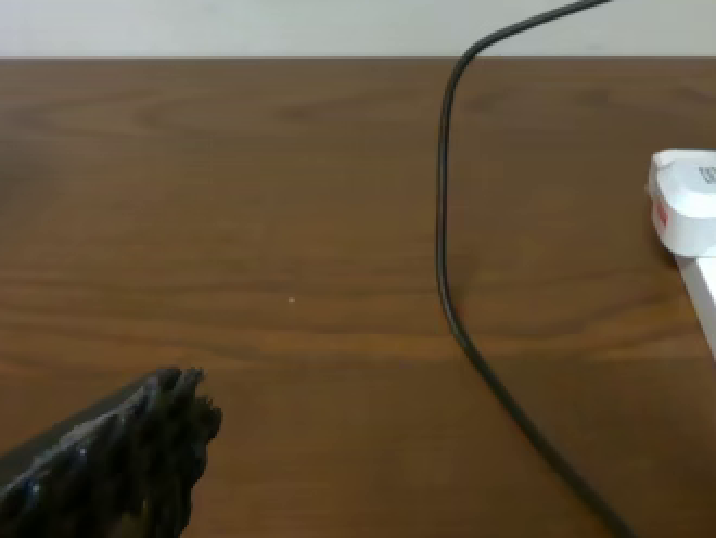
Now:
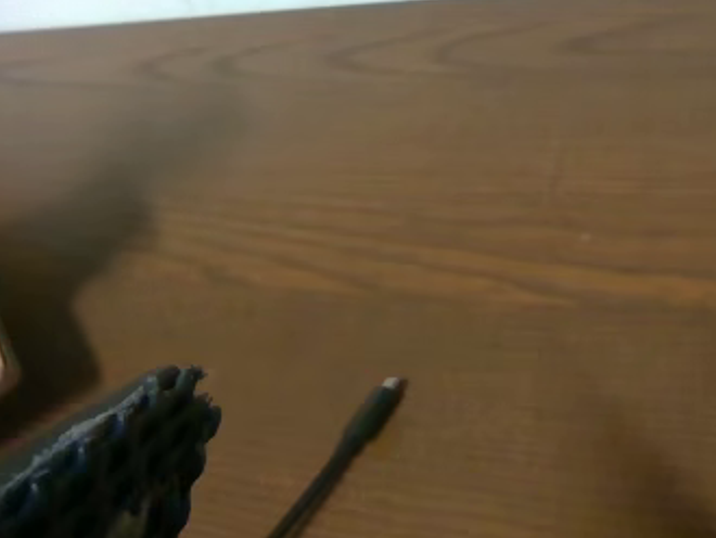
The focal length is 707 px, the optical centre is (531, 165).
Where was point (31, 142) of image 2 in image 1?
out of view
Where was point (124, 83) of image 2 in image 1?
out of view
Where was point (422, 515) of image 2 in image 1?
out of view
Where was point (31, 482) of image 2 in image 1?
on the gripper
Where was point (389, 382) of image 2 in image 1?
hidden
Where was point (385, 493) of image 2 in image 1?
out of view
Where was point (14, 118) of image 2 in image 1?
out of view
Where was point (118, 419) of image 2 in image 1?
on the gripper
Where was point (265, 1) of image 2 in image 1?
out of view
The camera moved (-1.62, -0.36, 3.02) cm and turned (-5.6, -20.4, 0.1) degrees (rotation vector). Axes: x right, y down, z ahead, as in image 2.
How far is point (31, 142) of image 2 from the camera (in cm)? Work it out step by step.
Same point in image 1: out of view, so can't triangulate
Depth by eye ~ 54.4 cm
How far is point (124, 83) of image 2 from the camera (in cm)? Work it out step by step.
Same point in image 1: out of view, so can't triangulate
Depth by eye ~ 59.9 cm
